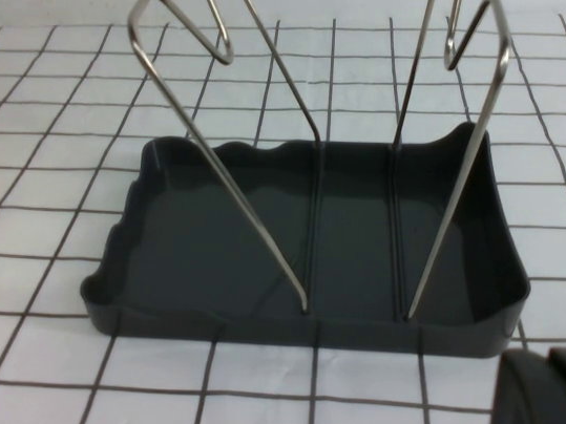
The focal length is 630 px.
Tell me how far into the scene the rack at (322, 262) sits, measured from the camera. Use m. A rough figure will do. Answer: 0.35 meters
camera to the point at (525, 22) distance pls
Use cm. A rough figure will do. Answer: 56 centimeters
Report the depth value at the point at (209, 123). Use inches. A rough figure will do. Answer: 18 inches
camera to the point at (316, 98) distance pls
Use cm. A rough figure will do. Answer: 48 centimeters
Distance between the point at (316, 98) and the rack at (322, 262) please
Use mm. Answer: 171 millimeters
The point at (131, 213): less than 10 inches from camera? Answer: No
